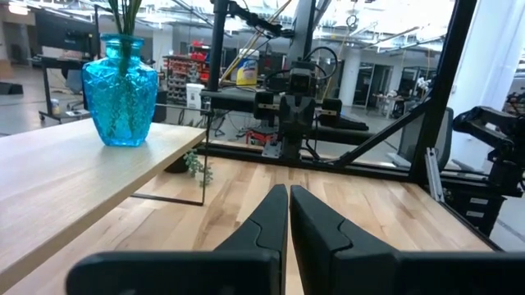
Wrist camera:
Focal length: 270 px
(1) Which statement about distance from the camera is true: the blue vase at x=120, y=82 is nearer or the short green spiky sprig at x=195, y=166 is nearer?
Solution: the blue vase is nearer
(2) A robot ignoring depth compares the image sizes of the blue vase at x=120, y=82 and the short green spiky sprig at x=195, y=166. Would it underestimate or overestimate the true size of the short green spiky sprig at x=195, y=166 relative to the blue vase at x=120, y=82?
Solution: underestimate
(3) Gust hitting the blue vase at x=120, y=82 on its centre-facing side: would it move right or left in the photo?
Solution: left
